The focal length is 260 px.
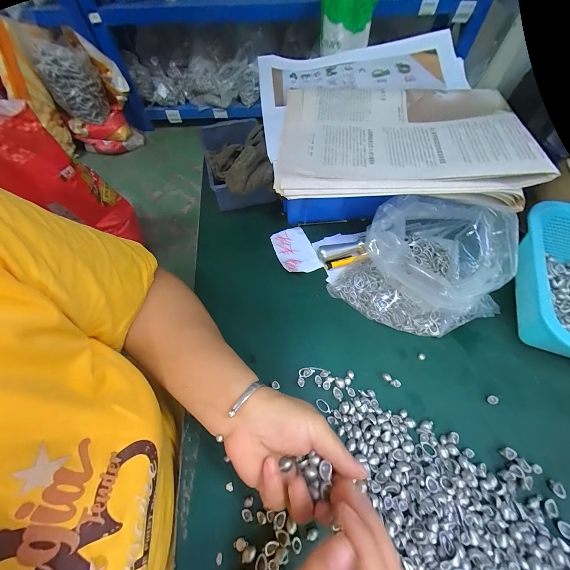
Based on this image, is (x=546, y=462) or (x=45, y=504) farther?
(x=546, y=462)

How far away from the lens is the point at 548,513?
0.759 ft

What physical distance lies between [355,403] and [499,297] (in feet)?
0.770

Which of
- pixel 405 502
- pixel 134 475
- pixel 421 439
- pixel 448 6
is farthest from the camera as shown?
pixel 448 6

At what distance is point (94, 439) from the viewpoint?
165mm

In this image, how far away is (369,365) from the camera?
0.298m

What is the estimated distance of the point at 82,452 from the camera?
0.159m

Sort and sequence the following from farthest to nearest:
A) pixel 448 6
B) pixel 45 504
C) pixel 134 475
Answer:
1. pixel 448 6
2. pixel 134 475
3. pixel 45 504

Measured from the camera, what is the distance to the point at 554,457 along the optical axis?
25.4 cm

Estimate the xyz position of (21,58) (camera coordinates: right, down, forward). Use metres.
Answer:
(-1.605, -1.380, 1.609)

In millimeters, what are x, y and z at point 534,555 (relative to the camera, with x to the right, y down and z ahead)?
(212, 229, 217)

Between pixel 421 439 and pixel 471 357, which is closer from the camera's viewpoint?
pixel 421 439

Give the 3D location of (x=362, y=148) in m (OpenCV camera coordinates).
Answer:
(0.093, -0.163, 0.312)

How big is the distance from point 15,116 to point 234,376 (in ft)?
3.978

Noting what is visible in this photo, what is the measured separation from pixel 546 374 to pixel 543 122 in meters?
0.287

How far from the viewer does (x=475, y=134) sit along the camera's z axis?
29.6 cm

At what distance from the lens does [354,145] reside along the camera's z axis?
315 mm

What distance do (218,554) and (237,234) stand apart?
352mm

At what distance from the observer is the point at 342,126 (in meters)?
0.334

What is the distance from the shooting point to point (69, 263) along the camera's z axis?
7.30 inches

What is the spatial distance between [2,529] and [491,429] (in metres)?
0.381

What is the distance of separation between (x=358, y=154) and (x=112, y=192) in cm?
130.7

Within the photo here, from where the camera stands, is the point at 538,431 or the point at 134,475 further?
the point at 538,431
